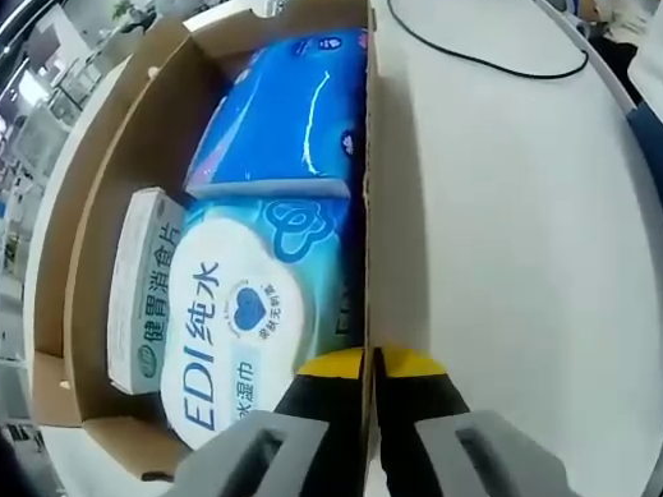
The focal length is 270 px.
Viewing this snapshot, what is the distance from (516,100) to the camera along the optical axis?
166 mm

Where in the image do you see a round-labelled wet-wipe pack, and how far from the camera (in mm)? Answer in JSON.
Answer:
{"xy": [243, 316], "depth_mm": 98}

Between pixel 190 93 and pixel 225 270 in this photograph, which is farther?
pixel 190 93

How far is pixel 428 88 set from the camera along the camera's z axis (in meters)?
0.187

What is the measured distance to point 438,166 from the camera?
165mm

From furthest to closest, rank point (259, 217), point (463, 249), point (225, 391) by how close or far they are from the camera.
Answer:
point (463, 249)
point (259, 217)
point (225, 391)

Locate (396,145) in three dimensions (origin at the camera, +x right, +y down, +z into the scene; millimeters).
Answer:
(45, -73, 176)

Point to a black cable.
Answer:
[486, 63]

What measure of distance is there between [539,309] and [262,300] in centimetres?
15.2

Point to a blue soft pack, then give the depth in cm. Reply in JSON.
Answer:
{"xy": [294, 99], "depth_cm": 12.8}

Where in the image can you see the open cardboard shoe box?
[134,150]

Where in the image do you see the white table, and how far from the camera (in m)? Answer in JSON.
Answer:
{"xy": [518, 239], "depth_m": 0.139}

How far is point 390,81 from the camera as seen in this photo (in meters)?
0.197

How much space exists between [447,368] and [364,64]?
0.181 metres

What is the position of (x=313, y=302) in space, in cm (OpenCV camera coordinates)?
(-0.7, 2.0, 10.1)

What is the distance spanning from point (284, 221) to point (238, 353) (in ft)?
0.191

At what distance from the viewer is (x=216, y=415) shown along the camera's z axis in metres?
0.089

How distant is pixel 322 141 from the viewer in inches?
4.62

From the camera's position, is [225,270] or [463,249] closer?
[225,270]

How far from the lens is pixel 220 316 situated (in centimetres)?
10.0

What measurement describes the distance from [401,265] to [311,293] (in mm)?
71

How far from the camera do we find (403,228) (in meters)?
0.159
